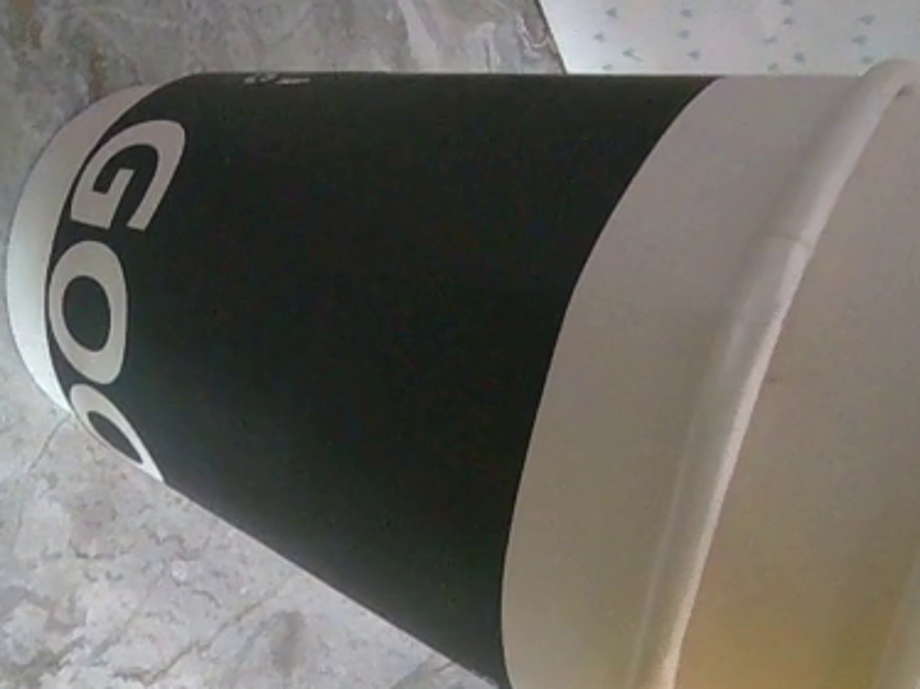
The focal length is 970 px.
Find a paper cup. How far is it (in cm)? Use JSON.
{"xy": [638, 385], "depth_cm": 8.1}
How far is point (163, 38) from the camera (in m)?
0.160
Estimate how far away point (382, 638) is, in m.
0.299
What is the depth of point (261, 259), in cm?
10.8
